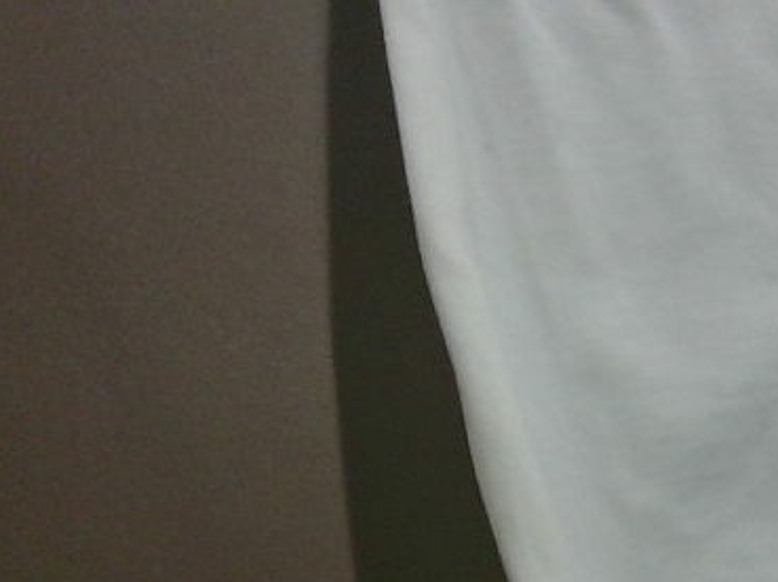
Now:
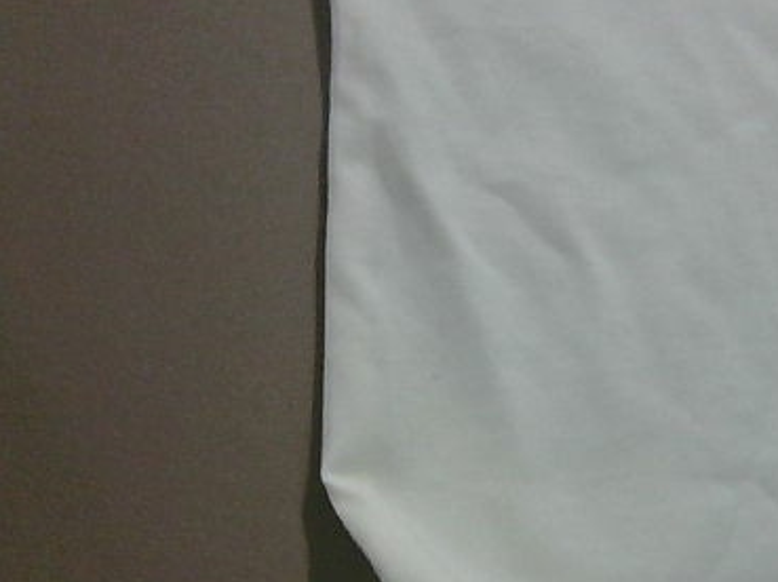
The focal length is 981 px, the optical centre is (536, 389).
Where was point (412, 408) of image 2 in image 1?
[452, 191]
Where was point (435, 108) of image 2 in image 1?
out of view
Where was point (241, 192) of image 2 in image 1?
out of view
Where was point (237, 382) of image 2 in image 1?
[251, 157]
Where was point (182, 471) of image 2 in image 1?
[192, 258]
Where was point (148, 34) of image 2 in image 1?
out of view
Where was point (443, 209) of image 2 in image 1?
out of view
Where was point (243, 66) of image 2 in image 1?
out of view
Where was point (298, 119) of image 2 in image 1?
out of view
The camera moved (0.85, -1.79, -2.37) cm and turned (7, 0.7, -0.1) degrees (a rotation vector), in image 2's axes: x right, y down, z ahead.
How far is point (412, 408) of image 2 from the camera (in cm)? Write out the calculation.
In image 1: (452, 191)
Lens distortion: small
With the camera's turn undone = (452, 191) rotated by (-7, -0.7, 0.1) degrees = (442, 313)
Shift in y = 313 - 408 = -95 px
Pixels from centre = 313 - 389 = -76 px
Depth = (focal length · move down - pixels from centre · move ahead) / shift = (981 · (-1.79) - (-76) · (-2.37)) / (-95) = (-1755.99 - 180.12) / (-95) = -1936.11 / (-95) = 20.4 cm
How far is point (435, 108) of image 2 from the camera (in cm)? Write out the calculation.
In image 1: out of view, so can't triangulate
Depth by eye ≈ 21.9 cm
